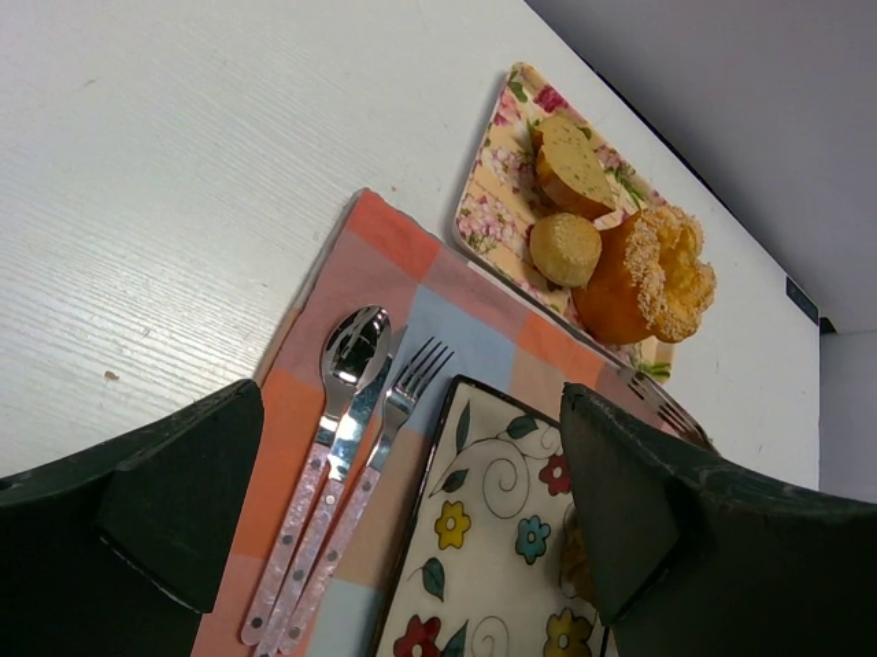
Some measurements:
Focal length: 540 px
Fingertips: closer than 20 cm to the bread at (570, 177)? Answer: no
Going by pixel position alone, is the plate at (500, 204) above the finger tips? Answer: Yes.
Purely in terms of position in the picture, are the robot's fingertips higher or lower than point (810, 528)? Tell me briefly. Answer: The robot's fingertips are higher in the picture.
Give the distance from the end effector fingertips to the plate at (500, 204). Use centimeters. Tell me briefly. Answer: From the end effector fingertips to the plate at (500, 204) it is 35.2 cm.
